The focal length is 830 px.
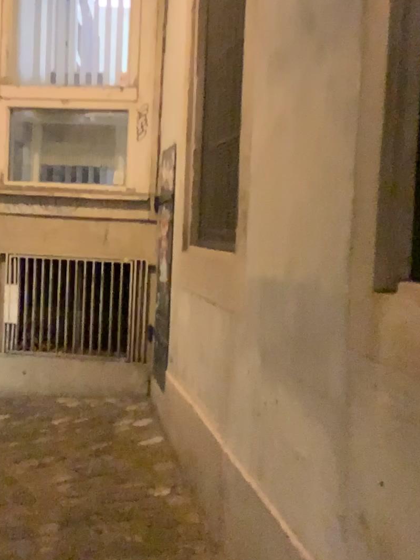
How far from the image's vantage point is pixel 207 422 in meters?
3.00

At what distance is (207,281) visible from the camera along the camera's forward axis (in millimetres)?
3168

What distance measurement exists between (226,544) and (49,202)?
273 cm

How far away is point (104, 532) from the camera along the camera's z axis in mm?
2882

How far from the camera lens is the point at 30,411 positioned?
447cm

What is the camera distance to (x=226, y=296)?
279 cm

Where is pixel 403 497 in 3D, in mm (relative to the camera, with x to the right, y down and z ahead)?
(316, 354, 1367)

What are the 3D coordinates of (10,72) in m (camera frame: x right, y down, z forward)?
(-1.19, -1.23, 4.91)

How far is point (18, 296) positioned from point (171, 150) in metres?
1.48

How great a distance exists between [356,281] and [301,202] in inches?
16.4

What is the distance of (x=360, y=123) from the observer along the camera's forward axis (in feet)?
5.24

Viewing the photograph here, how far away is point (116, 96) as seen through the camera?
472 cm

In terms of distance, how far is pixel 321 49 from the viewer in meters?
1.82

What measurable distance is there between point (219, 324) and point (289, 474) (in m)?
0.94

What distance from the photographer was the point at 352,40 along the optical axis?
164 centimetres

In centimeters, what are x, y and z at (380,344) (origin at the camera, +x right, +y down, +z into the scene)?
(30, 11, 147)
